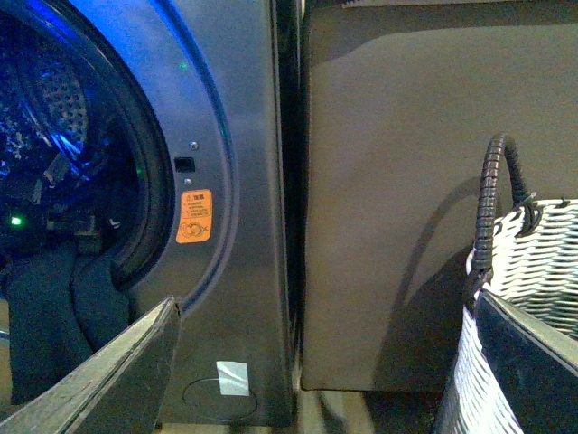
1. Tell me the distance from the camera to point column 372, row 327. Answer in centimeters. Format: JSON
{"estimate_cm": 41.5}
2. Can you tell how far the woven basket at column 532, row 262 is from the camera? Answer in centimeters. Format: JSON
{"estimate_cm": 32.2}
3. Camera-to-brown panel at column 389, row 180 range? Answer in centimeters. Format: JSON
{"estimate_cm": 31.5}
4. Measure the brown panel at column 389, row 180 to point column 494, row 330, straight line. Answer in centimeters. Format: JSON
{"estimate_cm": 23.7}
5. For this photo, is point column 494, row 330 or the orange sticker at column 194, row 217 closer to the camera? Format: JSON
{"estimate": "point column 494, row 330"}
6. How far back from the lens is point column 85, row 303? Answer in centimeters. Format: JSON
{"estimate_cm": 39.2}
